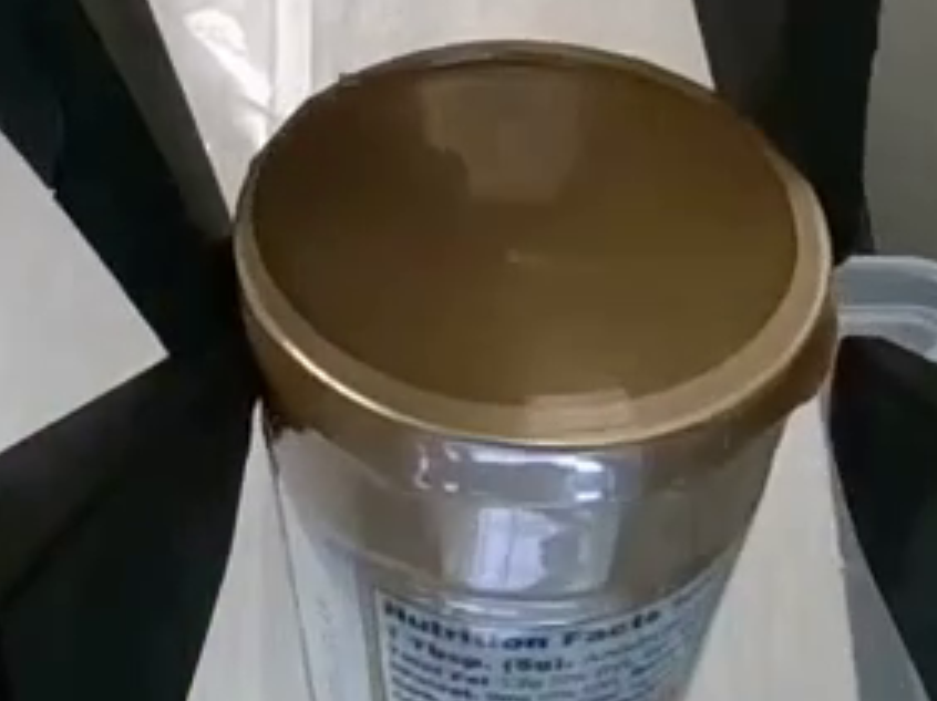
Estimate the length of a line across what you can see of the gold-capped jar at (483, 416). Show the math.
Actual size ≈ 4.4 cm
Edge pixels: (274, 416), (789, 416)
Size in pixels = 789 − 274 = 515 px
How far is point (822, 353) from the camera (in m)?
0.094
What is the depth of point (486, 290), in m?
0.106
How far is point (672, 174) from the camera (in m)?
0.111
